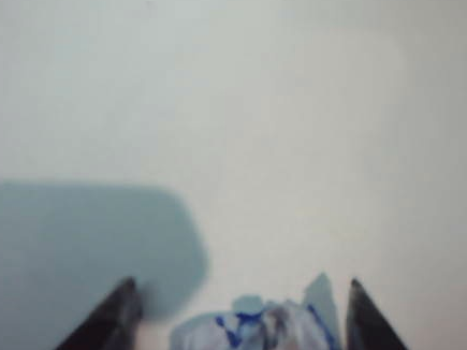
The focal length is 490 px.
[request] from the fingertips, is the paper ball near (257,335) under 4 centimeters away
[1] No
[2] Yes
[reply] [2]
